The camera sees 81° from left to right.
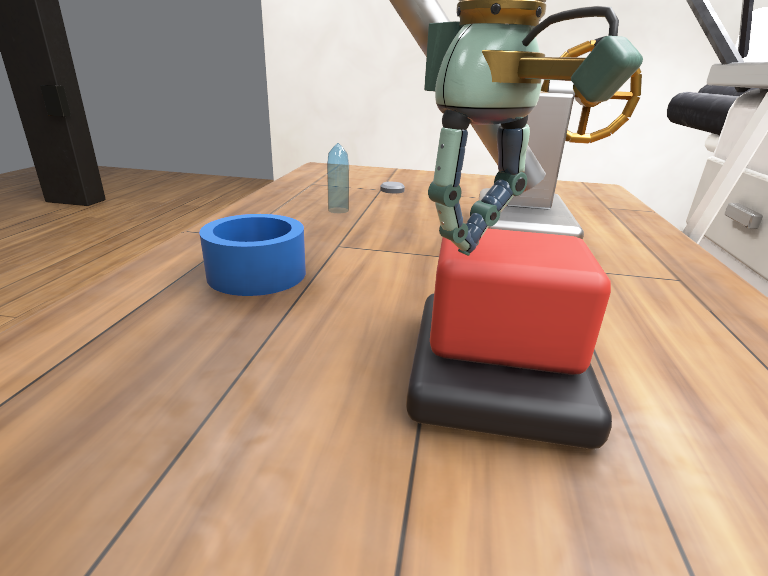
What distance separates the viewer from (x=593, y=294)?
25.1cm

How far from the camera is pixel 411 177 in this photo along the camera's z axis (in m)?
0.92

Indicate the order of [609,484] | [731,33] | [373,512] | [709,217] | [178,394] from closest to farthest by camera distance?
[373,512]
[609,484]
[178,394]
[709,217]
[731,33]

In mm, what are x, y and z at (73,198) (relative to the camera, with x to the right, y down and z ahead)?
(-2186, -630, 3167)

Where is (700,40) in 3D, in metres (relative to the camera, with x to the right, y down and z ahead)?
(1.895, -1.482, 2.694)

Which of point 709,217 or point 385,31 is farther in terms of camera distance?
point 385,31

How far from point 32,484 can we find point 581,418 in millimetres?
294

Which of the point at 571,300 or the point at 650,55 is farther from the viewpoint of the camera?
the point at 650,55

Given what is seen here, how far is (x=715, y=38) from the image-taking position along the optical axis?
1072 mm

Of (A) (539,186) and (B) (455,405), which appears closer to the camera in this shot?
(B) (455,405)

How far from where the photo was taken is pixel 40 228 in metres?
2.74

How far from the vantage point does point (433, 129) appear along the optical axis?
10.402 feet

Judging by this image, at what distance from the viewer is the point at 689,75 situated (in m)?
2.78

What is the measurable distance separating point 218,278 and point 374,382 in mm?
200

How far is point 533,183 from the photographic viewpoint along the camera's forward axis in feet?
0.85

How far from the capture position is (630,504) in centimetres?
23.4

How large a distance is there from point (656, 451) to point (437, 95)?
0.24m

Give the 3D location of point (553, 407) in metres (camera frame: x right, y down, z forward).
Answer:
(0.097, 0.068, 0.257)

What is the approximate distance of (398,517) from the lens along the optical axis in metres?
0.22

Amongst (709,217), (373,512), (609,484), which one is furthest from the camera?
(709,217)

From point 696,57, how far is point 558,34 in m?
0.83

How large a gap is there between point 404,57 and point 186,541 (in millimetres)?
3263

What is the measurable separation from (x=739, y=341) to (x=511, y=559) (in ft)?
1.03
